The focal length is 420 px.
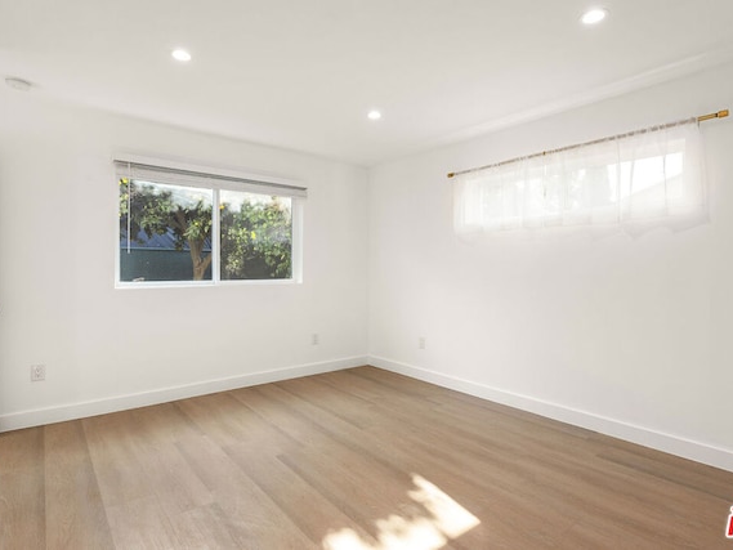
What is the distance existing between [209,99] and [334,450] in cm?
262

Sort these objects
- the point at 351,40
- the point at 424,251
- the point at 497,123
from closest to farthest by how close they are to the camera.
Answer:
the point at 351,40
the point at 497,123
the point at 424,251

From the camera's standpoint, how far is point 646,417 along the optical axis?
277 cm

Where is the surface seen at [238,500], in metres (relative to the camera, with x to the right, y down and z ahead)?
(-0.65, 1.15, 2.16)

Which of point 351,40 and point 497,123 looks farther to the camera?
point 497,123

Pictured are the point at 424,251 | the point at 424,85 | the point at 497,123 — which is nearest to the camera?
the point at 424,85

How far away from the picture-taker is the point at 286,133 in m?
3.85

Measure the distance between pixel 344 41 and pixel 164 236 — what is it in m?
2.40

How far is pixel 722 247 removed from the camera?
2.45 metres

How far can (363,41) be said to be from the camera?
2.30 meters

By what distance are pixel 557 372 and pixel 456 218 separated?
1.63 m

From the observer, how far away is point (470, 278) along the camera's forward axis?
154 inches

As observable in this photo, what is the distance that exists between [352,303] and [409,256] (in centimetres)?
92

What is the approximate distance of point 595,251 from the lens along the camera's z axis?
9.91 ft

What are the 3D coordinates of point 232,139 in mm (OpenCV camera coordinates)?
(-1276, -1292, 4043)

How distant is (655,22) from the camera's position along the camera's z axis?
2.07 m

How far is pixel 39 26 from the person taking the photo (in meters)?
2.20

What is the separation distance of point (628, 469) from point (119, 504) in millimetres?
2787

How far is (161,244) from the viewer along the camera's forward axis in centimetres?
375

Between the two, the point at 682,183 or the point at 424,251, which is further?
the point at 424,251

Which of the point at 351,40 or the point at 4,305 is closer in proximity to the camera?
the point at 351,40

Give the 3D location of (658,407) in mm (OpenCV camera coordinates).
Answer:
(1919, 870, 2709)

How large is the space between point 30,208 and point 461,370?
374 cm
